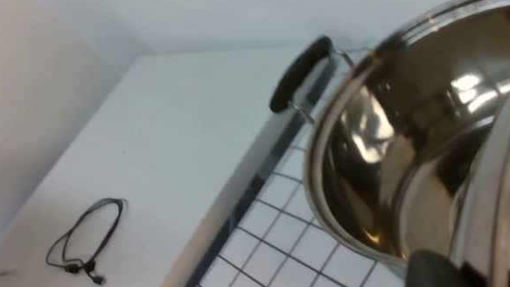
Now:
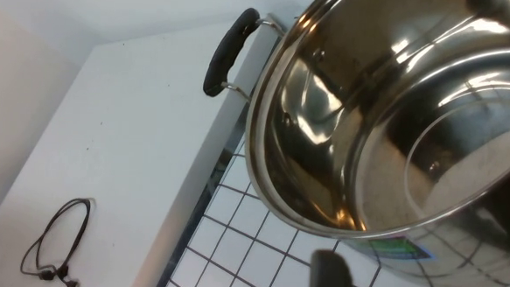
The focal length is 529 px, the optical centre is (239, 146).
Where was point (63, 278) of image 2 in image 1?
[89, 273]
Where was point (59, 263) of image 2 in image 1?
[86, 258]
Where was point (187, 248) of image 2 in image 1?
[218, 256]
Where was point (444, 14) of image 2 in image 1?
[508, 63]
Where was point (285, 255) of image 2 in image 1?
[318, 274]
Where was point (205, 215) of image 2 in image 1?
[238, 227]
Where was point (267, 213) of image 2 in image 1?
[303, 231]
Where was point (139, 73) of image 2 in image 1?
[186, 86]
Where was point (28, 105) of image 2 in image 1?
[68, 104]
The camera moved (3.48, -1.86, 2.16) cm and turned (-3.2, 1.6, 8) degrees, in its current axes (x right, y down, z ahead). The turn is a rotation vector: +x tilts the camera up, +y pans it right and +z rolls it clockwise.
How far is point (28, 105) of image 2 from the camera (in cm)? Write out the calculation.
Same point in image 1: (68, 104)
Lens distortion: small
With the camera's turn undone = (68, 104) rotated by (3.2, -1.6, -8) degrees = (44, 99)
Shift in x = 44 − 28 = 16 px
Pixels from centre = 44 − 239 = -195 px
Depth = (focal length × move right − pixels from centre × move ahead) ÷ shift = (529 × 3.48 − (-195) × 2.16) ÷ 16 = (1840.92 − (-421.2)) ÷ 16 = 2262.12 ÷ 16 = 141.4 cm
